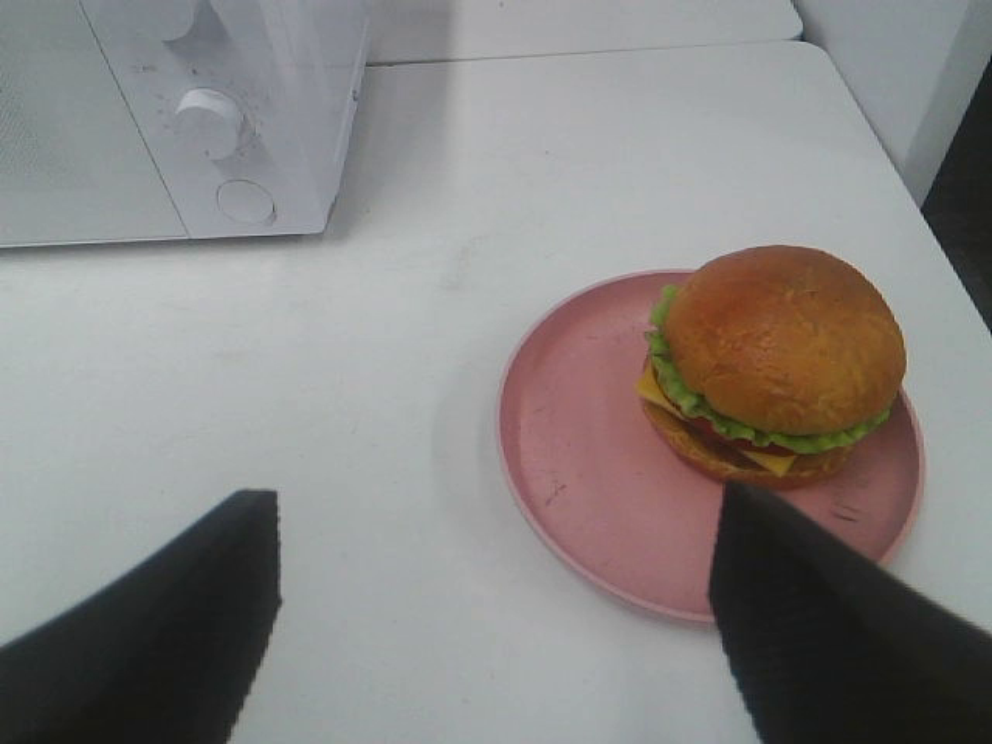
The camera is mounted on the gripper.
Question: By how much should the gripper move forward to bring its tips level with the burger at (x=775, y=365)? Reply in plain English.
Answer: 8.1 in.

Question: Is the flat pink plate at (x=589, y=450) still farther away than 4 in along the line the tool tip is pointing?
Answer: Yes

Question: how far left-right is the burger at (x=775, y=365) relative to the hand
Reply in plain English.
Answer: 4.9 in right, roughly.

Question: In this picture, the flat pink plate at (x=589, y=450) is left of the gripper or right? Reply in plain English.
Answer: Right for the flat pink plate at (x=589, y=450).

